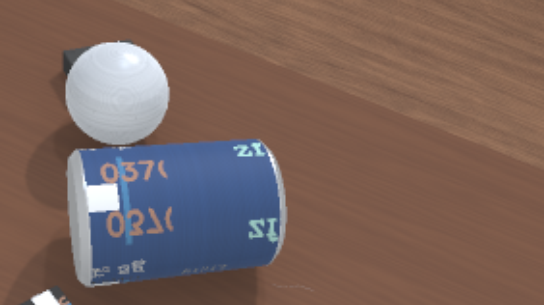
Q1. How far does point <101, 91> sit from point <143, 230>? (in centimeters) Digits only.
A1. 12

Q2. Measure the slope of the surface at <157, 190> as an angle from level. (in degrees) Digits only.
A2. 23

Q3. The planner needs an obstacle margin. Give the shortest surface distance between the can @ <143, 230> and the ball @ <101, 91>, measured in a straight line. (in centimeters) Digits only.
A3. 4

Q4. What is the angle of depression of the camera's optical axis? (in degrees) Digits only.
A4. 42

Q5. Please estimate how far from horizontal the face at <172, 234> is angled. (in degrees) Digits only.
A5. 61

